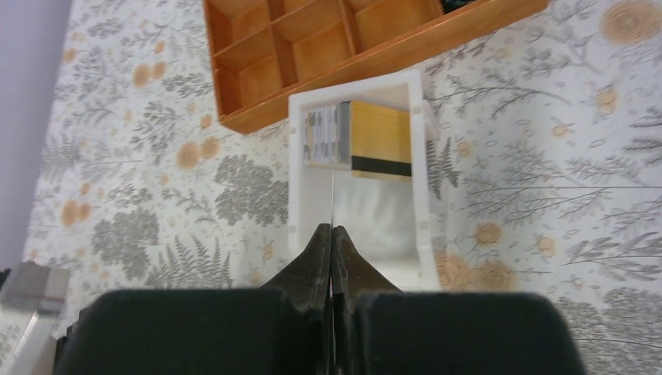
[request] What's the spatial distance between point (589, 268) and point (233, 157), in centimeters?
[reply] 38.6 cm.
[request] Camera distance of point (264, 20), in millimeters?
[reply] 433 mm.
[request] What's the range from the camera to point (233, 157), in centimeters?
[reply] 43.2 cm.
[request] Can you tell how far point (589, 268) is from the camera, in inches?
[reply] 10.5 in.
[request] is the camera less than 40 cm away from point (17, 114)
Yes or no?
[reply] No.
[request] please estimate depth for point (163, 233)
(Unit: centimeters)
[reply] 46.8 cm.
